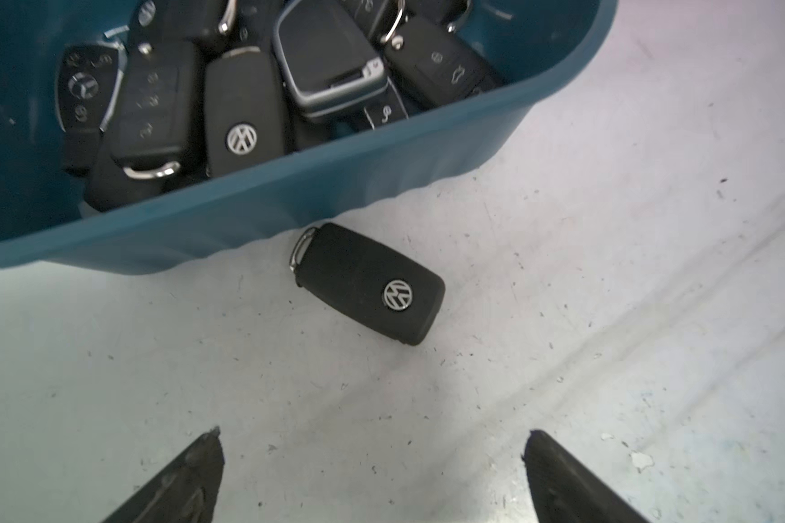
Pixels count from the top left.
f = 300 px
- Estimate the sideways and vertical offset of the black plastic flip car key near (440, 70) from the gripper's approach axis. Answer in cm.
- Right 3.7 cm, up 10.2 cm
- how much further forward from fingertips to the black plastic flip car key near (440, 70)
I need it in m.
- Approximately 0.100 m
